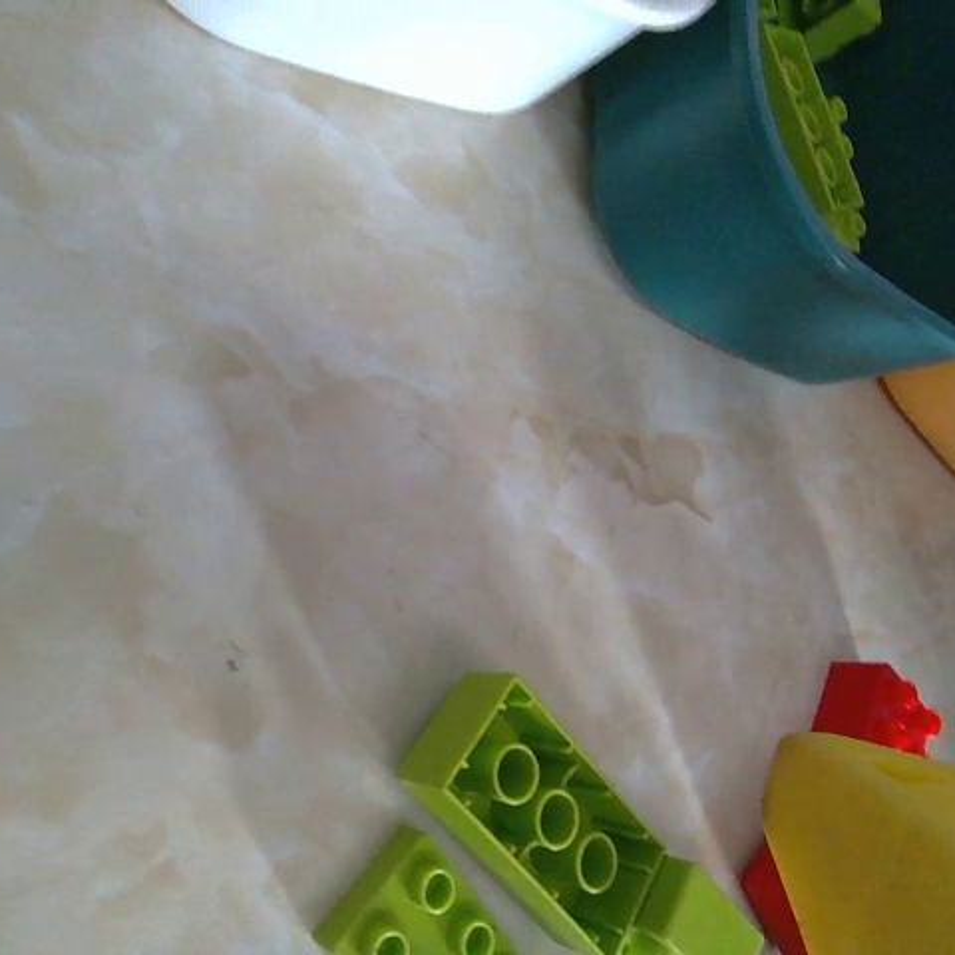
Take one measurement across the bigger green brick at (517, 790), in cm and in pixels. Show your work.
Actual span ≈ 6.6 cm
Opposite edges: (439, 709), (637, 914)
Apparent span = √((637 - 439)² + (914 - 709)²) = 285 px
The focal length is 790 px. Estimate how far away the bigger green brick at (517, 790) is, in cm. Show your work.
Distance = focal length × actual span / apparent span = 790 × 6.6 / 285 = 18.3 cm
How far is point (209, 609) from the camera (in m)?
0.168
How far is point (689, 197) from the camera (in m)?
0.214
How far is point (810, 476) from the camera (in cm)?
29.2
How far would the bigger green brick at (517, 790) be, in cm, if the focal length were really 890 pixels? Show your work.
Distance = focal length × actual span / apparent span = 890 × 6.6 / 285 = 20.6 cm
